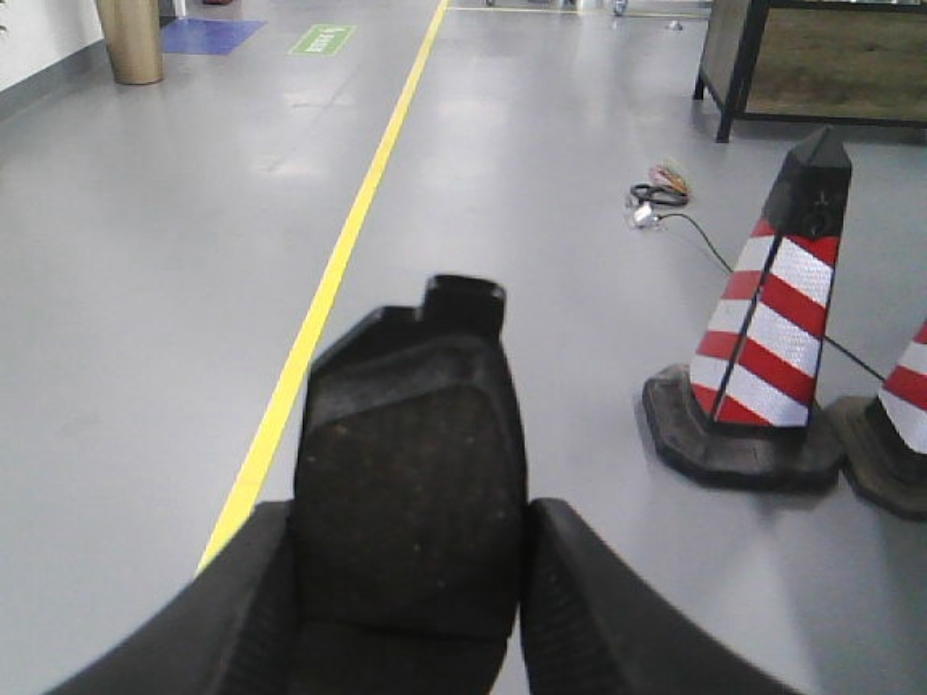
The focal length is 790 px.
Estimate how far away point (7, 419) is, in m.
1.74
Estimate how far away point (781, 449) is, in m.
1.60
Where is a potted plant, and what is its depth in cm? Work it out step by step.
Location: (131, 28)
Edge pixels: (106, 43), (160, 39)
Span in pixels = √((160 - 106)² + (43 - 39)²) = 54 px
Real span ≈ 25.1 cm
Depth = focal length × real span / span in pixels = 790 × 25.1 / 54 = 367.2 cm
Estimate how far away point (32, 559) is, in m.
1.42
